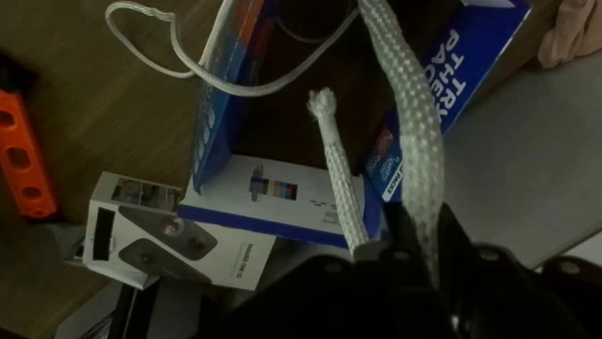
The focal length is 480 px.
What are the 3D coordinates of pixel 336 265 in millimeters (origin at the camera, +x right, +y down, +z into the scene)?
(9, 24, 119)

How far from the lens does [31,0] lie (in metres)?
0.514

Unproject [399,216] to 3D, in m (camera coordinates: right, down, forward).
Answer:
(0.031, 0.015, 0.152)

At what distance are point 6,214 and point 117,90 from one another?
9.82 inches

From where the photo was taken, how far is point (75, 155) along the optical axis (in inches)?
24.63

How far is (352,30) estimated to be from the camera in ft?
1.813

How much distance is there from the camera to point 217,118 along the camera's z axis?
1.118 ft

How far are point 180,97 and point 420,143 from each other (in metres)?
0.470

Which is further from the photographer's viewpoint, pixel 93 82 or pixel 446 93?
pixel 93 82

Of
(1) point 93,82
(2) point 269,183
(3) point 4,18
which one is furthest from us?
(1) point 93,82

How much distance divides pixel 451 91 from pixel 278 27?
255mm

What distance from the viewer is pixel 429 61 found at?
15.61 inches

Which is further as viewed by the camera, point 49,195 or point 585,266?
point 49,195

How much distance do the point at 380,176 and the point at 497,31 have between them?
153mm

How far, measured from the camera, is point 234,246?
646mm

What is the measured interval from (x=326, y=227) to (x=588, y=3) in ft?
1.239

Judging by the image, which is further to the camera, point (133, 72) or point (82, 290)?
point (82, 290)

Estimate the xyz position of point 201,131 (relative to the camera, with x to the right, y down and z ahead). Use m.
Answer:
(-0.077, -0.030, 0.381)

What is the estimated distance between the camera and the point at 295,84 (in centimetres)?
59.0

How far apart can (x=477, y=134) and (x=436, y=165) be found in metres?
0.488

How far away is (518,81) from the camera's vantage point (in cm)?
61.1

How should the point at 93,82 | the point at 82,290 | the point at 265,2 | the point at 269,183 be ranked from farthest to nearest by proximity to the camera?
the point at 82,290
the point at 93,82
the point at 269,183
the point at 265,2

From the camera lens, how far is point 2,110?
54.6cm
